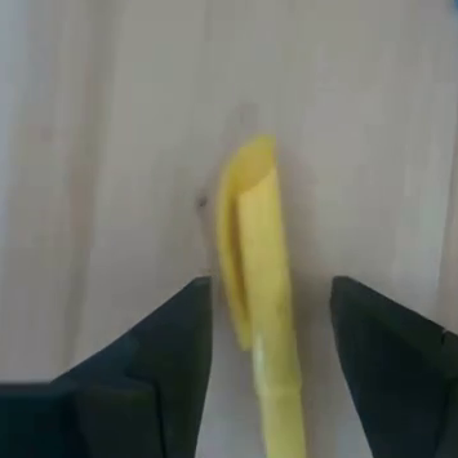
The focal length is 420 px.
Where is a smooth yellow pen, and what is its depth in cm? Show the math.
Position in the image: (261, 297)
Edge pixels: (228, 306), (291, 298)
Apparent size = sqrt((291 - 228)^2 + (306 - 298)^2) = 64 px
Actual size: about 1.6 cm
Depth = focal length * actual size / apparent size = 420 * 1.6 / 64 = 10.5 cm
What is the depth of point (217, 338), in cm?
11.1
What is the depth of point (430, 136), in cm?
11.1
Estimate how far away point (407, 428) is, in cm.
7.0
